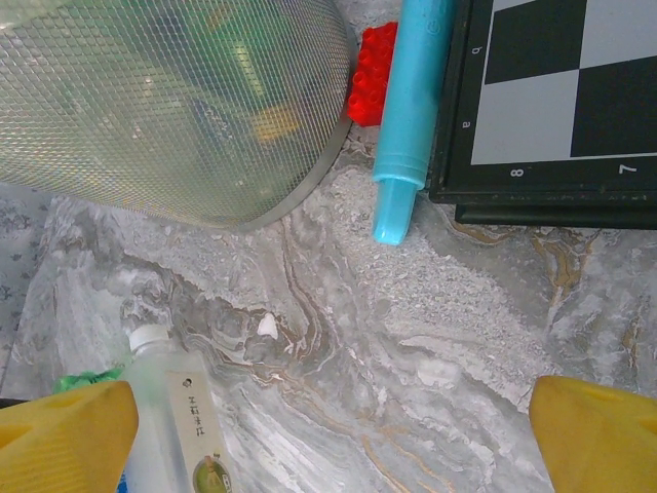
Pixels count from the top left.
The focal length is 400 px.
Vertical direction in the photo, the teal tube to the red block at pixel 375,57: up.
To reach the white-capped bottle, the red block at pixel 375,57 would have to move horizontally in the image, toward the left.
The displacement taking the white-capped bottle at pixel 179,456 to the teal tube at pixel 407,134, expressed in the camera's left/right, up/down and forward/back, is 5.6 in to the right, 8.0 in up and 1.4 in back.
